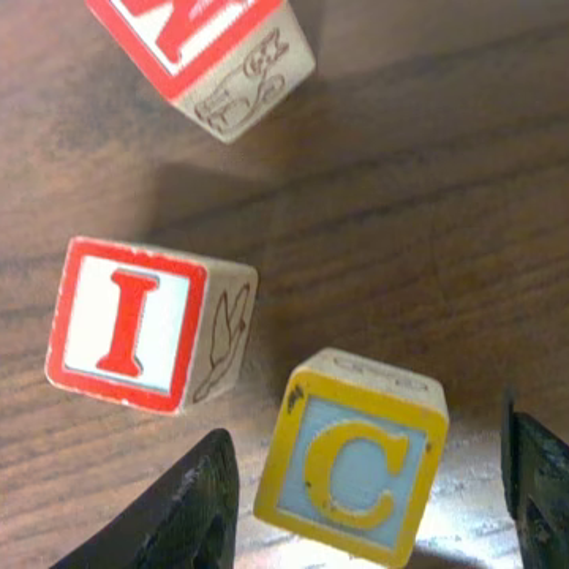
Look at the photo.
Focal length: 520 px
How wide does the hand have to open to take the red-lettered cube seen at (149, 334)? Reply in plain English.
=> The red-lettered cube seen at (149, 334) measures 3.9 centimetres across.
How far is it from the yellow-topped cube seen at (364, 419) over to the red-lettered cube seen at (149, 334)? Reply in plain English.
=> The distance separating the yellow-topped cube seen at (364, 419) and the red-lettered cube seen at (149, 334) is roughly 4.4 centimetres.
